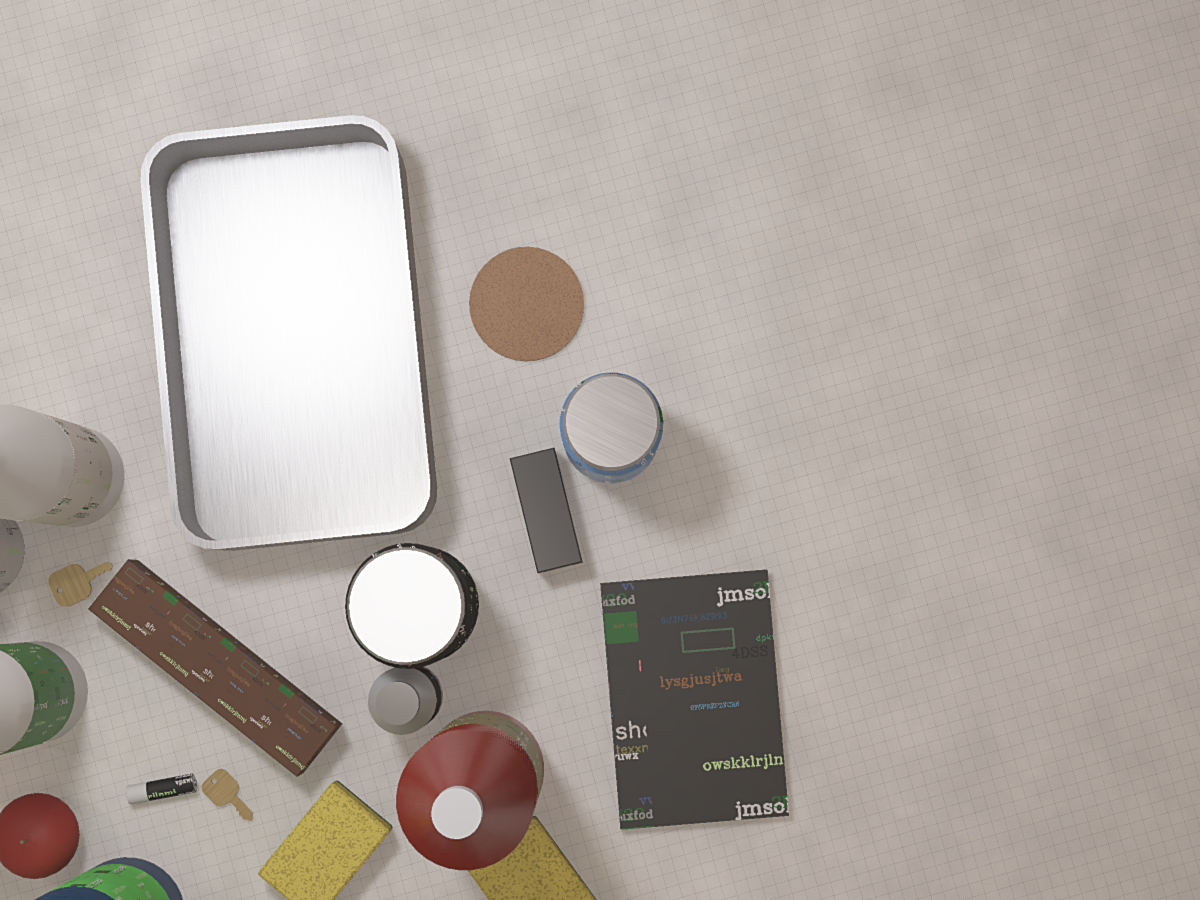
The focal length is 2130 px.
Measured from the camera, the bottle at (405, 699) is 1.48 m away.
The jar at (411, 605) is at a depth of 1.46 m.
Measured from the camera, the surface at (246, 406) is 1.60 m away.
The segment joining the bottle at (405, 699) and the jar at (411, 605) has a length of 0.07 m.
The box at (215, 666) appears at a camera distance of 1.55 m.
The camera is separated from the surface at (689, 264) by 1.61 m.
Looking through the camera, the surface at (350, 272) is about 1.60 m away.
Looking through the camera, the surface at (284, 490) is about 1.59 m away.
